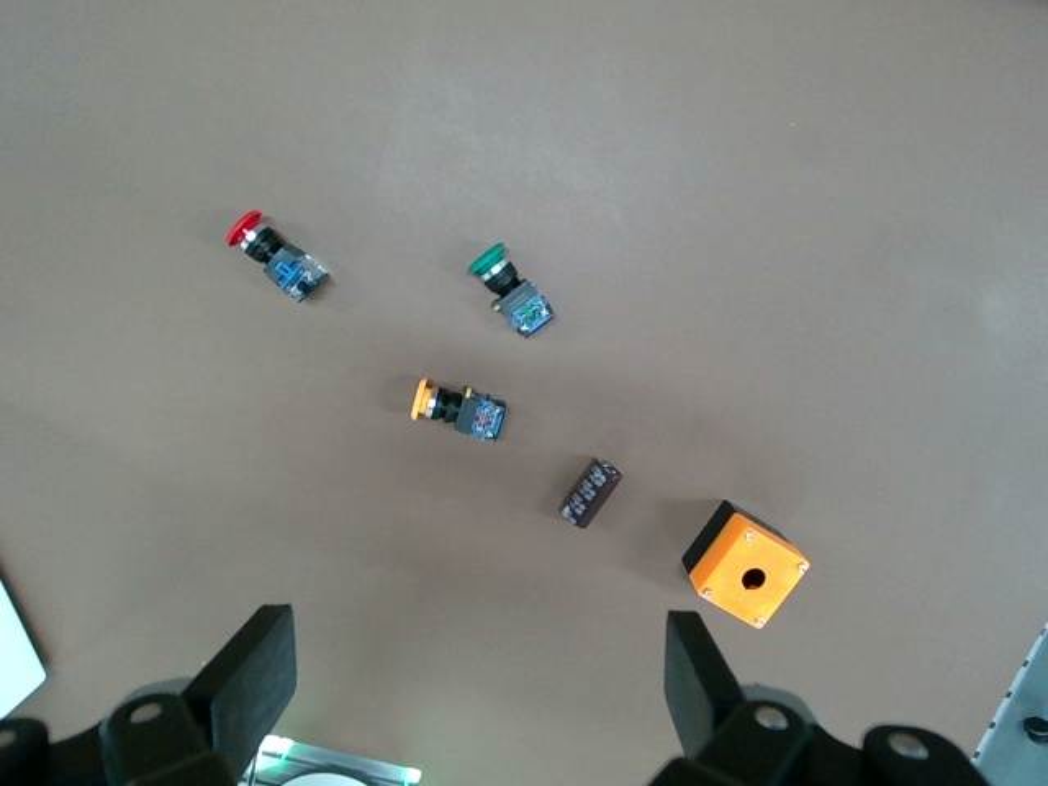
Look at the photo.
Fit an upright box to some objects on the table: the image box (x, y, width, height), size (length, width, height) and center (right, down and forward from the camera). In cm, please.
1. black rectangular block: [560, 458, 62, 71], [6.4, 3.0, 2.8], [6.1, 9.1, 59.4] cm

